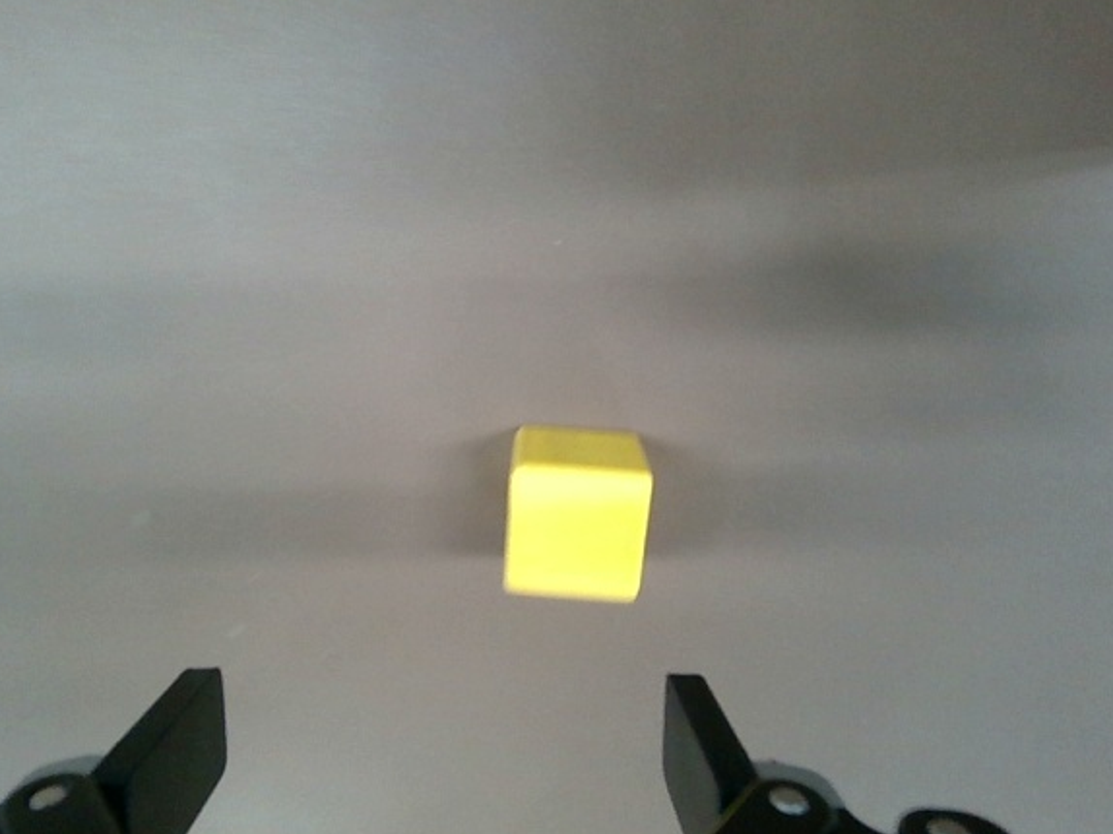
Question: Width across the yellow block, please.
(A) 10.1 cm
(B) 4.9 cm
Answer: (B) 4.9 cm

